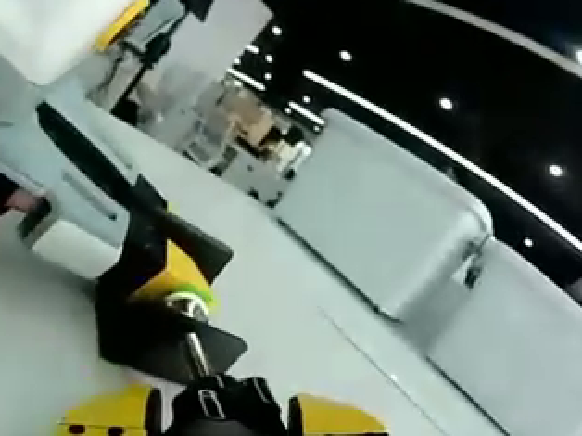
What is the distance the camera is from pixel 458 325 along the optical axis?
2.077 feet

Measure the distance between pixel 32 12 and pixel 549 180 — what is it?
5045mm

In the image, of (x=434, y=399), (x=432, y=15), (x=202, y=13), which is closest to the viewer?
(x=434, y=399)

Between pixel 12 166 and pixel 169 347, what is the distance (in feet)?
0.28

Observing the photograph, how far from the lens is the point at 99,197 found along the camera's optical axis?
0.432 feet

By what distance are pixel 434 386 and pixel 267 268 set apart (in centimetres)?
30.2

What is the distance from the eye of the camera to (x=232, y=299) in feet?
0.93

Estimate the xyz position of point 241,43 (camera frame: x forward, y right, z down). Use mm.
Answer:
(4912, -611, -2363)

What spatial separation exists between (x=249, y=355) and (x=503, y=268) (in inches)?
21.49

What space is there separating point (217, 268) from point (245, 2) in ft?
17.61

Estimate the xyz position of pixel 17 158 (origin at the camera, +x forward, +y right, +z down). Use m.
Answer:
(0.100, -0.085, -0.018)

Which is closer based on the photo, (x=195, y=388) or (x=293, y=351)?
(x=195, y=388)

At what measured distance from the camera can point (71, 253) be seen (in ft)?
0.39

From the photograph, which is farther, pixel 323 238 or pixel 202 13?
pixel 202 13

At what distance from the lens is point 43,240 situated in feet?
0.37

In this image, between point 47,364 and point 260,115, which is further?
point 260,115

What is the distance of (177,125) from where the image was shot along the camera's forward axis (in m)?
3.41

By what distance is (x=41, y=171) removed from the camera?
10.8cm

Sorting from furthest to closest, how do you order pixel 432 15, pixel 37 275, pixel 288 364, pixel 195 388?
pixel 432 15, pixel 288 364, pixel 37 275, pixel 195 388

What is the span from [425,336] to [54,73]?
81.6 centimetres

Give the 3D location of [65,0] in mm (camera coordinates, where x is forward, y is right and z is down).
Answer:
(85, -62, -62)

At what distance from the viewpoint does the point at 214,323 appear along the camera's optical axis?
0.23 m

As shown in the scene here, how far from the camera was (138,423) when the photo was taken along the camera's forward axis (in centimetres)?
7.8
